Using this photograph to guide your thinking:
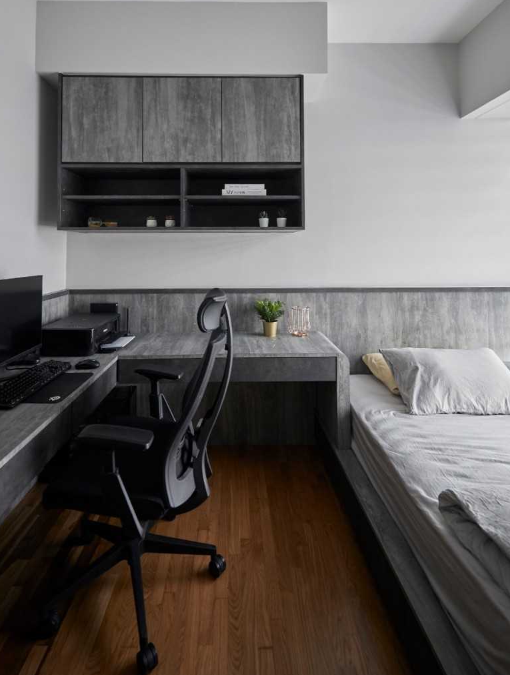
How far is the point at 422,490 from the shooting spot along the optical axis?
1619mm

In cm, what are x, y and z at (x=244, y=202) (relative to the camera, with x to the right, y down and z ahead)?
(-7, -89, 293)

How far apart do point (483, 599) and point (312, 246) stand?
93.3 inches

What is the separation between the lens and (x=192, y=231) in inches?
111

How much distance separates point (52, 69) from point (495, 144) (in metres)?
2.95

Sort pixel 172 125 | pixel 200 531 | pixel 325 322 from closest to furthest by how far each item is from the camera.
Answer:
pixel 200 531
pixel 172 125
pixel 325 322

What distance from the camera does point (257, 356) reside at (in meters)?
2.49

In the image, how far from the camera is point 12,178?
7.82ft

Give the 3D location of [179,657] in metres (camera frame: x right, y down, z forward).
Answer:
(-0.25, 1.04, 1.58)

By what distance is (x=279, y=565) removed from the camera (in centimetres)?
201

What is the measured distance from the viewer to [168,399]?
3.21 m

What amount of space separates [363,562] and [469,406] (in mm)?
942

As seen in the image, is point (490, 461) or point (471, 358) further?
point (471, 358)

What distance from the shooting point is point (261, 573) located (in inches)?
77.0

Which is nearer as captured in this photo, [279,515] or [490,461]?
[490,461]

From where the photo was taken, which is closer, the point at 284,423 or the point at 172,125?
the point at 172,125

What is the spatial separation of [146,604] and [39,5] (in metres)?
3.20

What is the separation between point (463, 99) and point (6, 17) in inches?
111

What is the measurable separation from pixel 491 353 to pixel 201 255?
76.7 inches

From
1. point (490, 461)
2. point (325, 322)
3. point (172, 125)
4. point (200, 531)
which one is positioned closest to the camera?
point (490, 461)

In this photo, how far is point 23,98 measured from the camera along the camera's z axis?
247 centimetres

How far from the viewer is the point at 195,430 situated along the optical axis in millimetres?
1947

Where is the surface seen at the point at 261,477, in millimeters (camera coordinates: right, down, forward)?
(42, 831, 2778)
